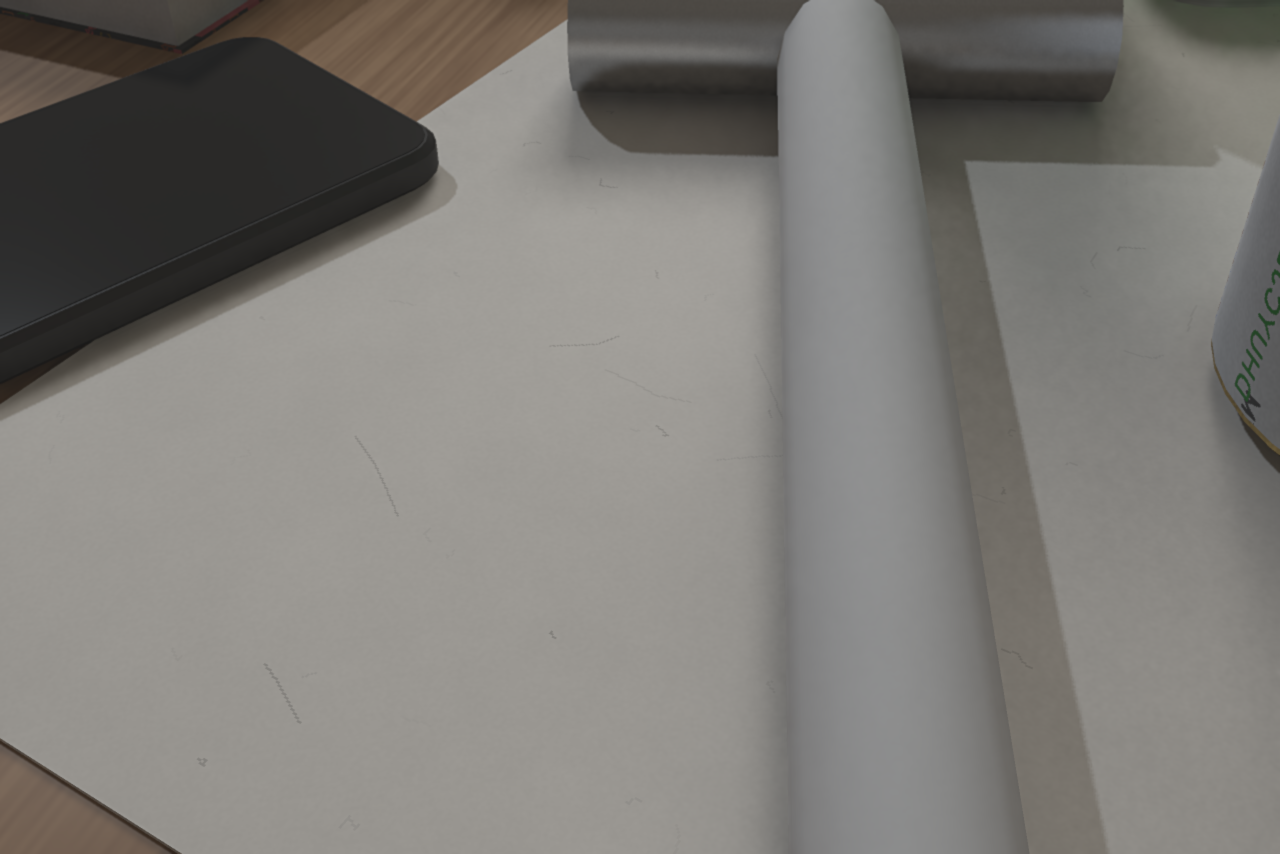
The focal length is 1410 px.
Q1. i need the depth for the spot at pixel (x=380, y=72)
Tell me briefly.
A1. Estimated at 31.3 cm.

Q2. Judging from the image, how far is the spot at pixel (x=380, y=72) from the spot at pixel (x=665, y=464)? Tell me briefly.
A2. approx 14.4 cm

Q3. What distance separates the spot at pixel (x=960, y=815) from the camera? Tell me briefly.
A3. About 13.8 cm from the camera.

